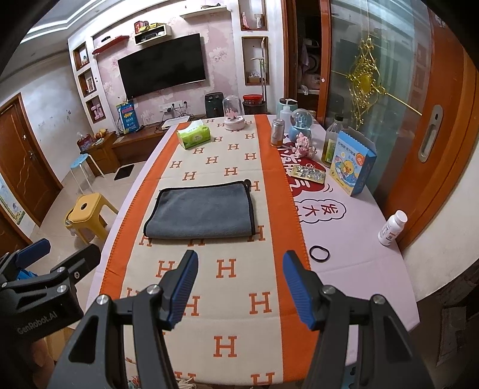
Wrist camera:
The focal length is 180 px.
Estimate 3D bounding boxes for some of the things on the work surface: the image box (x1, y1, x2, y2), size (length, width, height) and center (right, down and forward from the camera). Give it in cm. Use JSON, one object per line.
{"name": "gray folded towel", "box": [144, 180, 255, 239], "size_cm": [28.9, 19.0, 2.8], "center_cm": [-11.0, 4.2, 49.7]}

